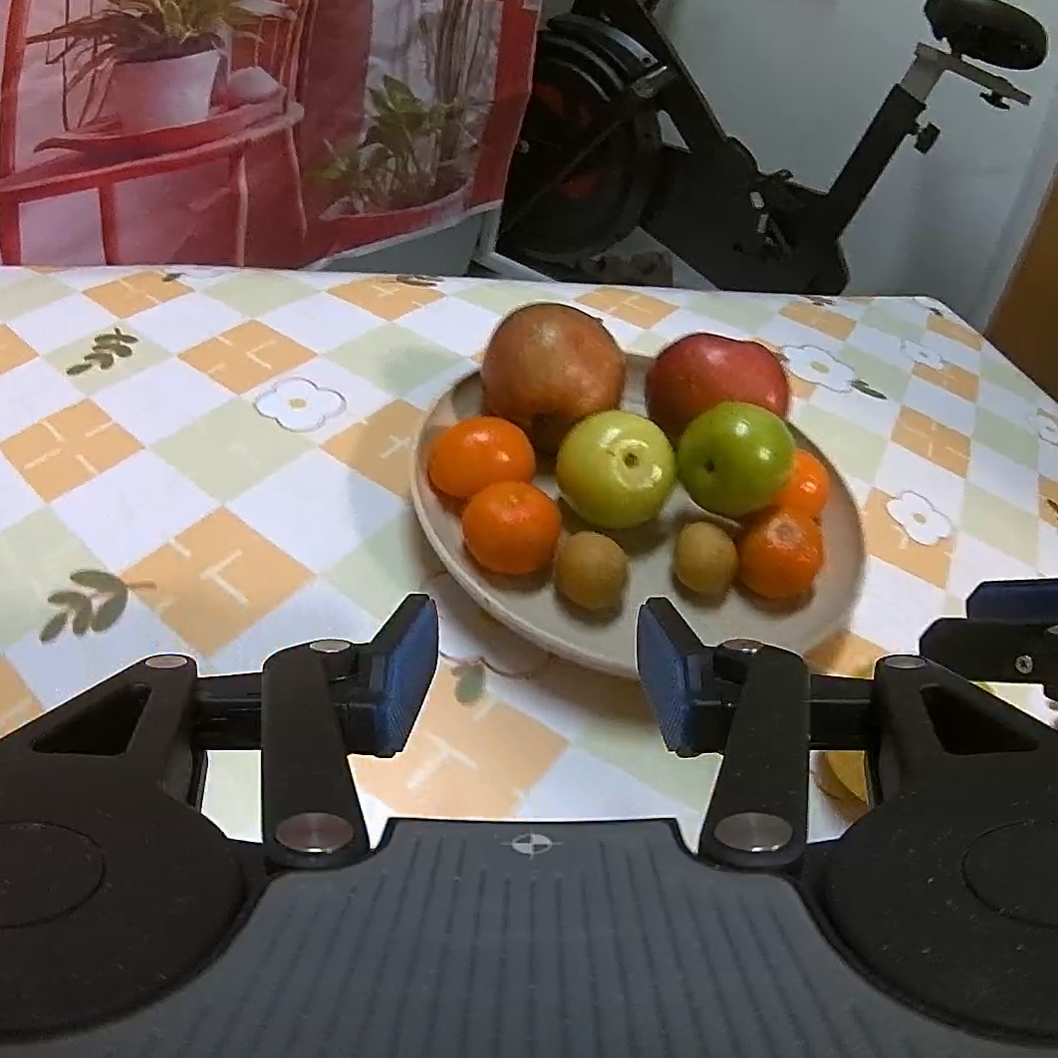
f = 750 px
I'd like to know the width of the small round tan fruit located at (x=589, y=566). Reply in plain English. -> The real-world width of the small round tan fruit located at (x=589, y=566) is close to 1.0 inches.
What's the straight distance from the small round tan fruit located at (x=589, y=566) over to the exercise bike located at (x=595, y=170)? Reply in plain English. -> The exercise bike located at (x=595, y=170) lies at a distance from the small round tan fruit located at (x=589, y=566) of about 47.5 inches.
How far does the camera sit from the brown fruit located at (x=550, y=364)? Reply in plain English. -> Seen from the camera, the brown fruit located at (x=550, y=364) lies at a depth of 12.1 inches.
